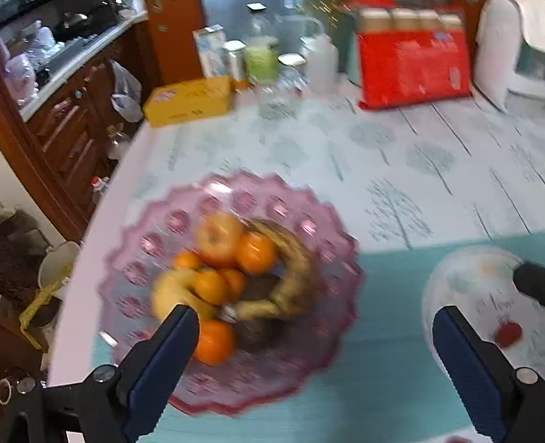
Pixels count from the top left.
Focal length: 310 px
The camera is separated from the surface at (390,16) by 468 mm.
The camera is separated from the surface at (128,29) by 1639 mm.
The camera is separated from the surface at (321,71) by 591 mm.
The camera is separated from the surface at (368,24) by 473 mm.
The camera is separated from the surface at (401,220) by 392 mm.
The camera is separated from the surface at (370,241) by 378 mm.
